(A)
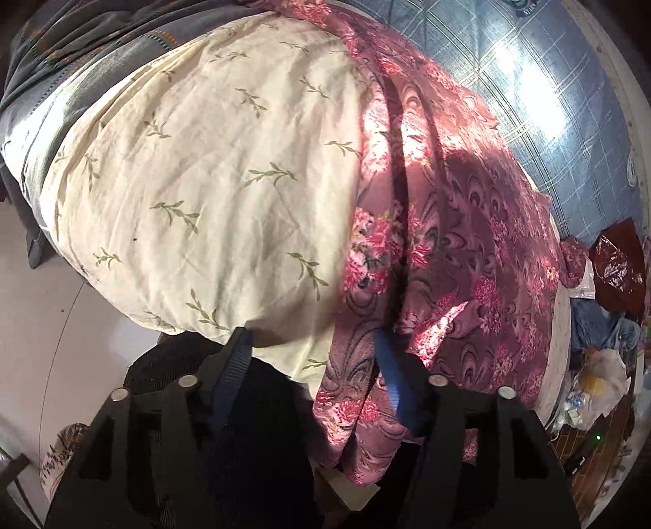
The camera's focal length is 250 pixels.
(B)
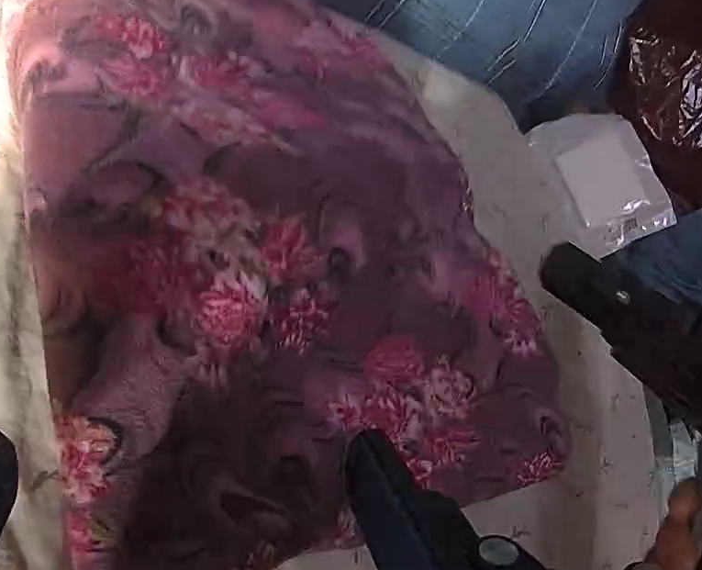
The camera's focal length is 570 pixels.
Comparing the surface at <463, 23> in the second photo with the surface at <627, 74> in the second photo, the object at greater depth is the surface at <627, 74> in the second photo.
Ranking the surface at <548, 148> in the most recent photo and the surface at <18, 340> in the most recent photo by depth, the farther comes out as the surface at <548, 148> in the most recent photo.
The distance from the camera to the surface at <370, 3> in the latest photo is 16 inches.
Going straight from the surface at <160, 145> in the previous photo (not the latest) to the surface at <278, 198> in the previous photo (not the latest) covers 3 inches.
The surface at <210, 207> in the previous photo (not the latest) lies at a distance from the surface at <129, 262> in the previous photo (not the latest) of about 2 inches.
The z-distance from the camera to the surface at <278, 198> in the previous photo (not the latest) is 5 inches.
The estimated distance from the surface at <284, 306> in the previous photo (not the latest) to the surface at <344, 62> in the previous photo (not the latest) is 8 inches.
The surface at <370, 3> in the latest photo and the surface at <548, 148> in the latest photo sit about 9 inches from each other.
